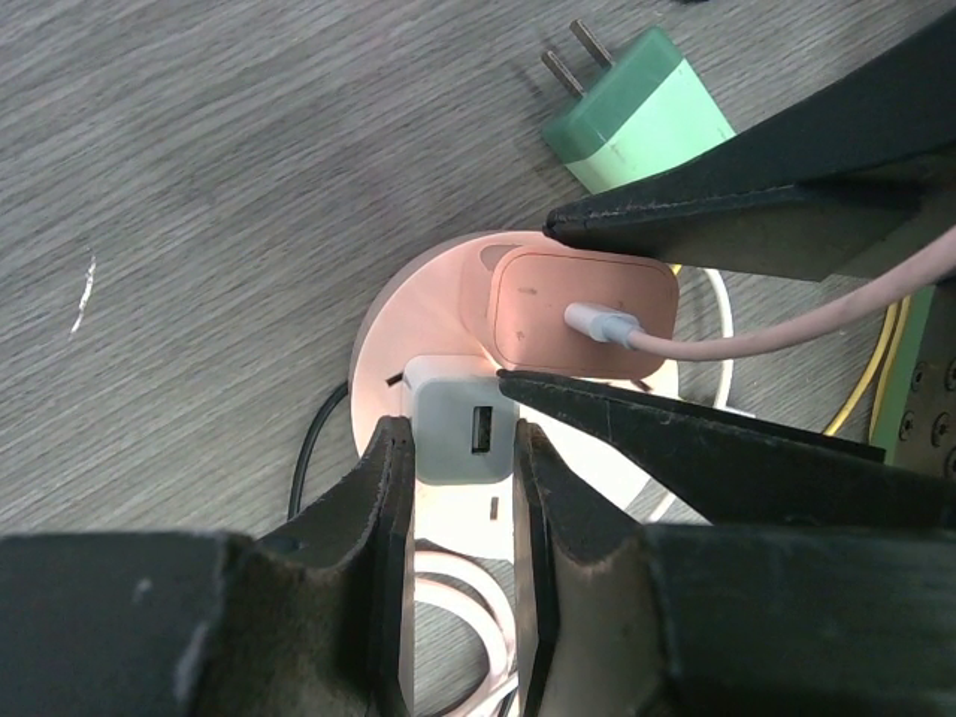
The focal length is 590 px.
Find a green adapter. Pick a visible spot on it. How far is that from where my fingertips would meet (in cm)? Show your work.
Where the fingertips would meet: pixel (466, 433), depth ≈ 14.9 cm
Green adapter: pixel (649, 115), depth ≈ 16.8 cm
Forward = object depth − fingertip depth = 16.8 − 14.9 = 1.9 cm
Right of the fingertips ≈ 5.2 cm
Down from the fingertips ≈ -8.9 cm
Distance = √(forward² + right² + down²) = √(1.9² + 5.2² + (-8.9)²) = 10.5 cm
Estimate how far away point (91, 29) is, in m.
0.159
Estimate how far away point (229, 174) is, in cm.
17.3
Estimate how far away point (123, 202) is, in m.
0.169
